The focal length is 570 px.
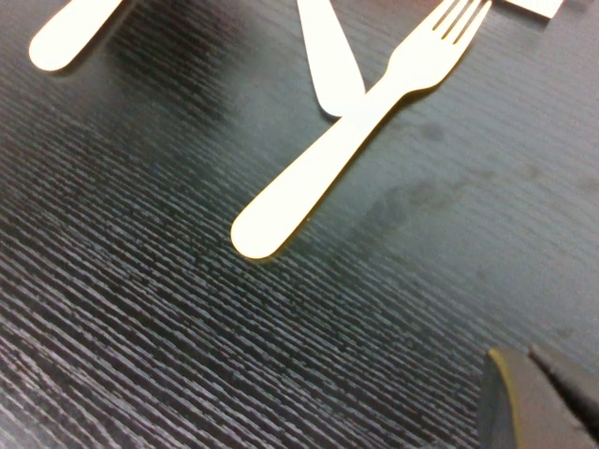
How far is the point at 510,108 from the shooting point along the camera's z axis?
276 millimetres

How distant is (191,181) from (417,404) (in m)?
0.199

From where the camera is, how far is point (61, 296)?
0.838 ft

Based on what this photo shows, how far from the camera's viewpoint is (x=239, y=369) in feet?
0.800

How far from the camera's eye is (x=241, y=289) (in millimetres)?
254

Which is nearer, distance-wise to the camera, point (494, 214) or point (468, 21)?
point (494, 214)

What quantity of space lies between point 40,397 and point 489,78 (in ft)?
0.830

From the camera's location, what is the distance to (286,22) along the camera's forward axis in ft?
0.962

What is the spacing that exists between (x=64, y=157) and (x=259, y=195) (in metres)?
0.097

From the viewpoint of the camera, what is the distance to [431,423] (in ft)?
0.280

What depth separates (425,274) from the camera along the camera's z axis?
25.3 centimetres

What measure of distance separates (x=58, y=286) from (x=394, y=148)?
0.549ft

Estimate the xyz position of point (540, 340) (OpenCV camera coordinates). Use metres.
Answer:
(0.103, 0.044, 0.244)

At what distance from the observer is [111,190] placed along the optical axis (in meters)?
0.269

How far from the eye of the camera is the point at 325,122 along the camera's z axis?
0.276 meters

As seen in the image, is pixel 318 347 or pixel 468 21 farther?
pixel 468 21

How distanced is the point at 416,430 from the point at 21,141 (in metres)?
0.257

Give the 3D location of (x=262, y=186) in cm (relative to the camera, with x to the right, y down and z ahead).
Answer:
(-1.7, -2.4, 26.7)

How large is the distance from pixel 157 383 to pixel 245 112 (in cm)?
13.3

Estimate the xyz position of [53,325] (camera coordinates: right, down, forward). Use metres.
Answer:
(-0.107, 0.039, 0.252)

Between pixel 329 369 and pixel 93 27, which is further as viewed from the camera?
pixel 93 27
